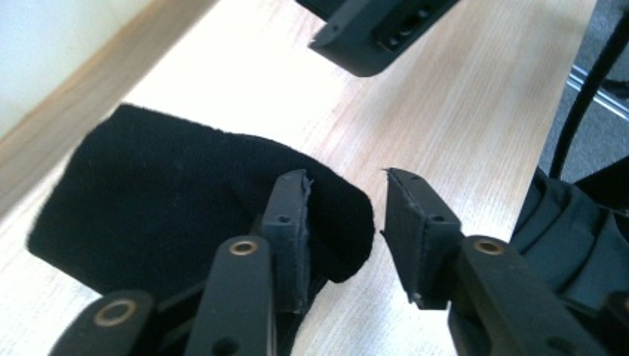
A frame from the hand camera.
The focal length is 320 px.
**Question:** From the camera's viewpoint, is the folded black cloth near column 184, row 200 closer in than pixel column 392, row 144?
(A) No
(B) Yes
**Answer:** B

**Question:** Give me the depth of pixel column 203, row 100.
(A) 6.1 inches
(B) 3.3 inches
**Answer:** A

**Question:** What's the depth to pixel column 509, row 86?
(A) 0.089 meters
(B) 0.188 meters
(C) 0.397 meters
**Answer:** B

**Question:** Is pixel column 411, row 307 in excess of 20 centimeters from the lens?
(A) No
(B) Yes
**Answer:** A

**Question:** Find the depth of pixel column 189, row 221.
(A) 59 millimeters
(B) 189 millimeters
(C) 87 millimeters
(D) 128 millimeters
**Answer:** C

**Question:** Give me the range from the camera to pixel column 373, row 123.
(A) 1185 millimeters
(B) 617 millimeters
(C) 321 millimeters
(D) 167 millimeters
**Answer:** D

